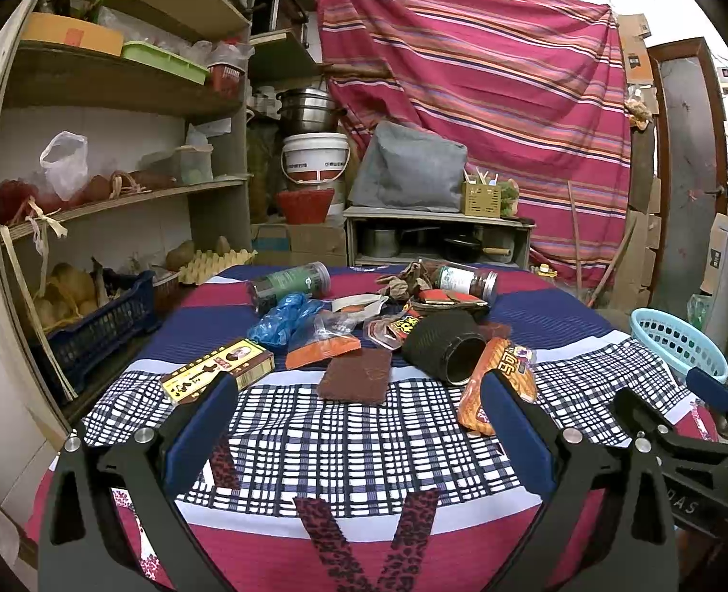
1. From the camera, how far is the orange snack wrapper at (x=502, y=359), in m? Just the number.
0.252
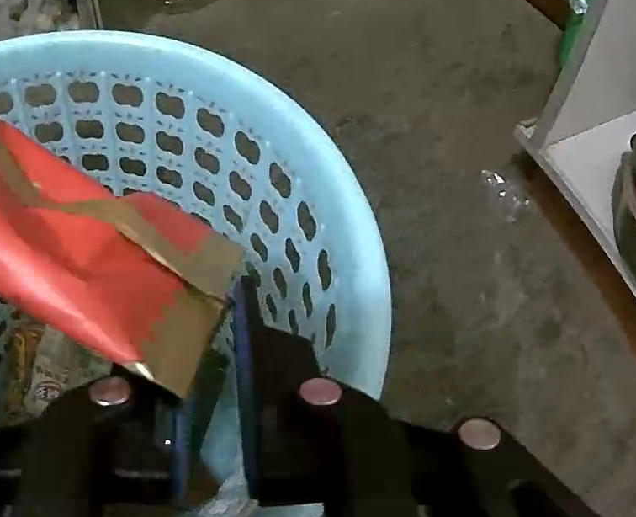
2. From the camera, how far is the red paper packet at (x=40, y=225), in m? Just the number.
0.088
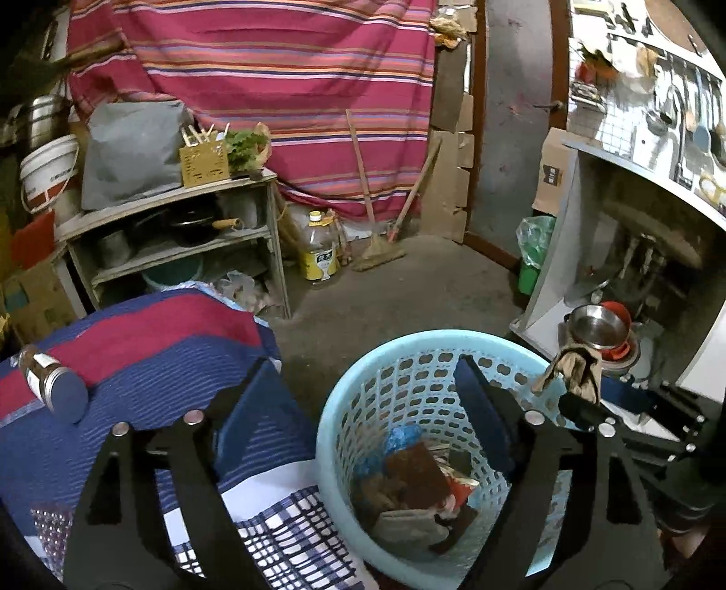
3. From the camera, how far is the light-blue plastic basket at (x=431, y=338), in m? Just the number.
0.274
